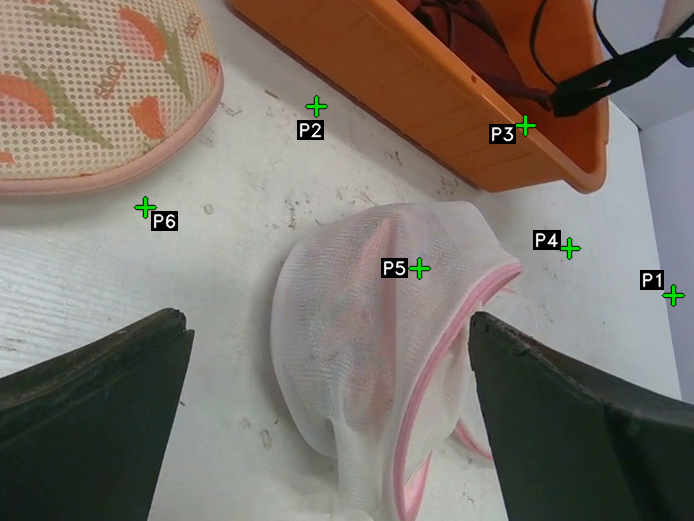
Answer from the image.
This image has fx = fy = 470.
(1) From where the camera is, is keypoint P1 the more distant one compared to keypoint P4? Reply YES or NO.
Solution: YES
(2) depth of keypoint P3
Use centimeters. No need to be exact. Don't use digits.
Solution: thirty-five centimetres
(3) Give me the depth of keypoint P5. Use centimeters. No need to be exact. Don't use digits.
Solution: twenty-five centimetres
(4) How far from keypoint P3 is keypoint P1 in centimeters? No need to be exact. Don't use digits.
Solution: sixty-one centimetres
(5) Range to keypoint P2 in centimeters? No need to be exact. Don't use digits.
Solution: thirty-seven centimetres
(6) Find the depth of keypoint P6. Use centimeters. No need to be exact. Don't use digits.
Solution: twenty-seven centimetres
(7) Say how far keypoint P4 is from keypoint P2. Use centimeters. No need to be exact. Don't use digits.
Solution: thirty-eight centimetres
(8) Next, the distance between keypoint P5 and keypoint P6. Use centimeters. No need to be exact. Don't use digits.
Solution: sixteen centimetres
